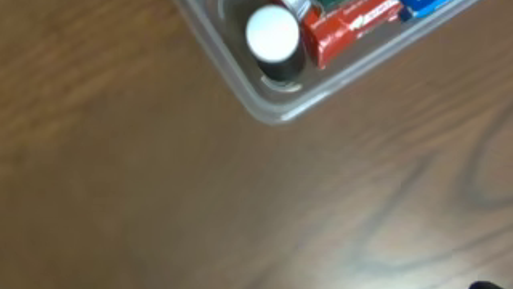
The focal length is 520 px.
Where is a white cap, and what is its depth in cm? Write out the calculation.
Pixel: (271, 28)
Endpoints: (272, 5), (272, 61)
Span in the image = 61 - 5 = 56 px
Real span: about 3.1 cm
Distance from the camera = focal length * real span / span in the image = 520 * 3.1 / 56 = 28.8 cm
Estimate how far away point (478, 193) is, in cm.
38.4
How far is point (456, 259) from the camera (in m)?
0.39
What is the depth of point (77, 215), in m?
0.43
